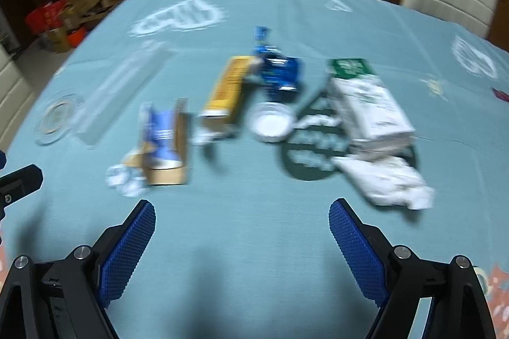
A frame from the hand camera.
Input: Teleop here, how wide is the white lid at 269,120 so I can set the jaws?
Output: roughly 4.4 cm
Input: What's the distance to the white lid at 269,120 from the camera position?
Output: Its depth is about 23.0 cm.
